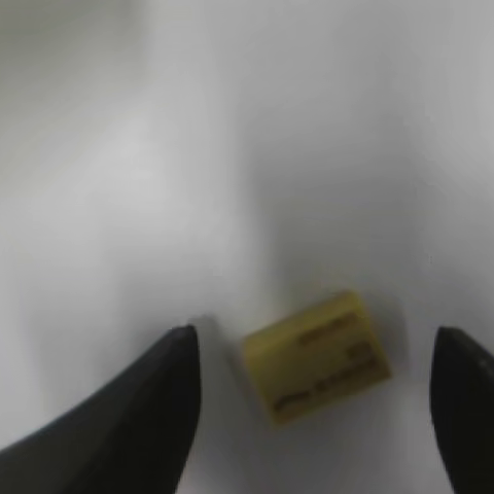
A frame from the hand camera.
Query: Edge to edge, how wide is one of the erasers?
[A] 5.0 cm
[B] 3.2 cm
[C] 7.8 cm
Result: B
